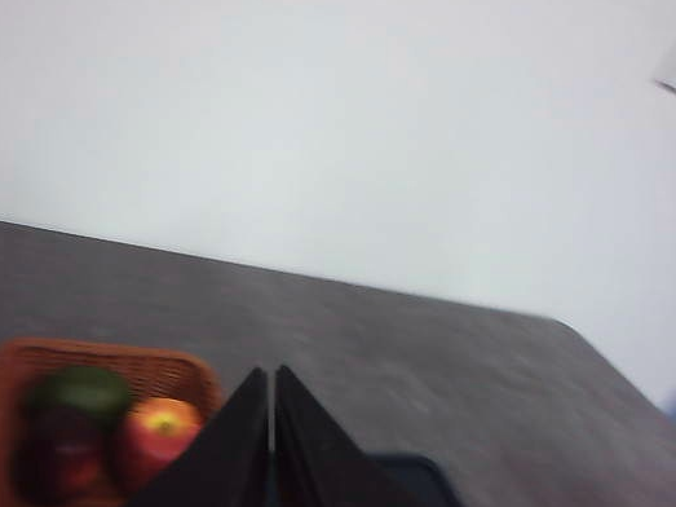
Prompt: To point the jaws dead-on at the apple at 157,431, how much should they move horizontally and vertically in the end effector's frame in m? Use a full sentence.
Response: You point straight at the apple at 157,431 after moving 0.089 m left and 0.220 m down.

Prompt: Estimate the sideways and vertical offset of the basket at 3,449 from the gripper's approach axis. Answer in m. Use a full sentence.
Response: To center the basket at 3,449 on the tool axis, the gripper moves 0.196 m left and 0.219 m down.

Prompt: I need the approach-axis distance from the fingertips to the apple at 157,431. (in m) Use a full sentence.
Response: The fingertips would come level with the apple at 157,431 after a forward move of 0.266 m.

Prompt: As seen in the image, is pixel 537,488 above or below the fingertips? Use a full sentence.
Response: Pixel 537,488 appears below the fingertips in the image.

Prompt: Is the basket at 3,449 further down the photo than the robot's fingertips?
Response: Yes.

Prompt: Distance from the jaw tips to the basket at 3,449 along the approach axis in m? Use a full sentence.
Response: Along the gripper's pointing direction, the basket at 3,449 lies ahead of the fingertips by 0.244 m.

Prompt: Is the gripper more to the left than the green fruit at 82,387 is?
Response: no

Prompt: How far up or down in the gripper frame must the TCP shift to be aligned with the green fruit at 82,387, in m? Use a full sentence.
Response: For the arm to point straight at the green fruit at 82,387, its up/down shift in the gripper's frame is 0.202 m down.

